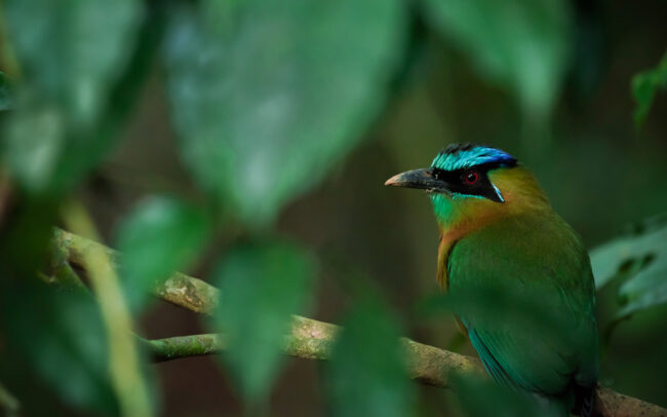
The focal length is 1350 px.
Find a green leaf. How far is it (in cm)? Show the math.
Pixel: (261, 309)
Edge pixels: (244, 397), (275, 241)
Size in pixels = sqrt((275 - 244)**2 + (397 - 241)**2) = 159 px
Actual size ~ 5.5 cm
Depth = focal length * actual size / size in pixels = 1350 * 5.5 / 159 = 46.7 cm
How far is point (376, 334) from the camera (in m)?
0.480
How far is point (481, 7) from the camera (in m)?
0.471
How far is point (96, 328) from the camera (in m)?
0.490
